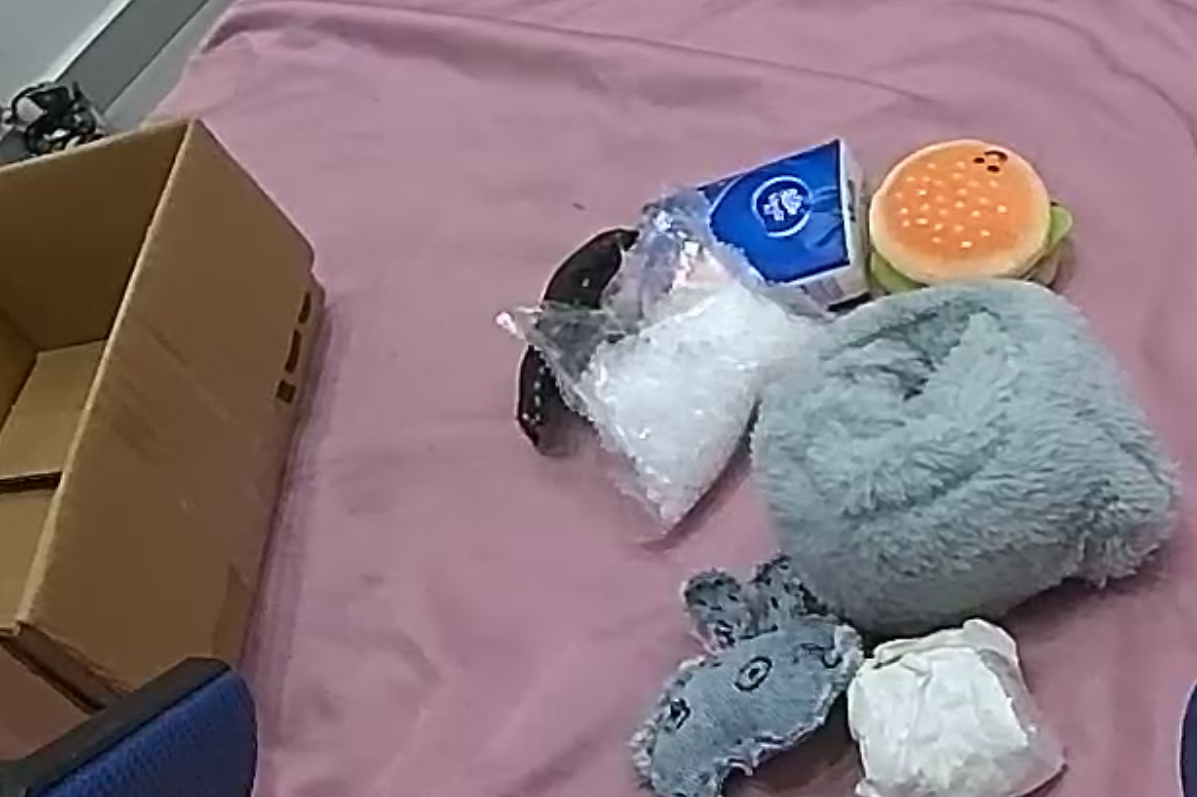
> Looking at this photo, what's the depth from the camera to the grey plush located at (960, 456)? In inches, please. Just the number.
12.6
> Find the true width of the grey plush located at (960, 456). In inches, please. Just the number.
3.5
